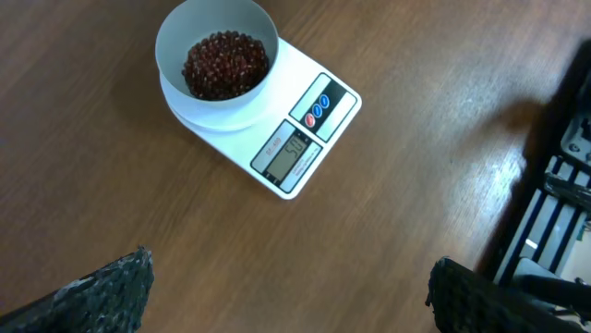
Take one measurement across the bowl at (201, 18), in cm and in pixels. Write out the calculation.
Actual size: about 11.9 cm
Edges: (156, 54), (276, 54)
Apparent size = 276 - 156 = 120 px
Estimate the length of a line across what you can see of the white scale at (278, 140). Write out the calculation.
Actual size: about 15.3 cm
Edges: (218, 149), (294, 47)
Apparent size = sqrt((294 - 218)^2 + (149 - 47)^2) = 127 px
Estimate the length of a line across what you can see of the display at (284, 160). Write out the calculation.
Actual size: about 5.1 cm
Edges: (273, 175), (300, 140)
Apparent size = sqrt((300 - 273)^2 + (175 - 140)^2) = 44 px
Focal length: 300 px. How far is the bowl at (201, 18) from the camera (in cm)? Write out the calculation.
Distance = focal length * actual size / apparent size = 300 * 11.9 / 120 = 29.8 cm
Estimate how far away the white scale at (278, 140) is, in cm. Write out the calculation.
Distance = focal length * actual size / apparent size = 300 * 15.3 / 127 = 36.1 cm
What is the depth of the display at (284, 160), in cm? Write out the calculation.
Distance = focal length * actual size / apparent size = 300 * 5.1 / 44 = 34.8 cm
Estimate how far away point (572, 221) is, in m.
0.339
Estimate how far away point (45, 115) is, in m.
0.364
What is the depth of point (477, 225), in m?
0.348
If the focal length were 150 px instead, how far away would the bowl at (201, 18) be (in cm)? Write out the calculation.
Distance = focal length * actual size / apparent size = 150 * 11.9 / 120 = 14.9 cm
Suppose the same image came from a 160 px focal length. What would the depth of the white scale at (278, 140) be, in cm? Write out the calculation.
Distance = focal length * actual size / apparent size = 160 * 15.3 / 127 = 19.3 cm
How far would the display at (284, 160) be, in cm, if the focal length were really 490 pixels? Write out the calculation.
Distance = focal length * actual size / apparent size = 490 * 5.1 / 44 = 56.8 cm
